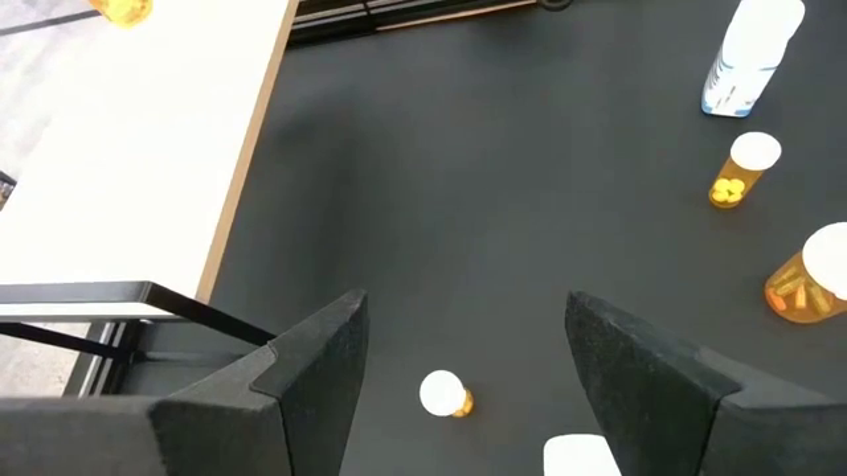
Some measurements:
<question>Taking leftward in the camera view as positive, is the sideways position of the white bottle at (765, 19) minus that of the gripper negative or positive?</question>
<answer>Negative.</answer>
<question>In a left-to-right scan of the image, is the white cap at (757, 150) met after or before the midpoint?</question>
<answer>After.</answer>
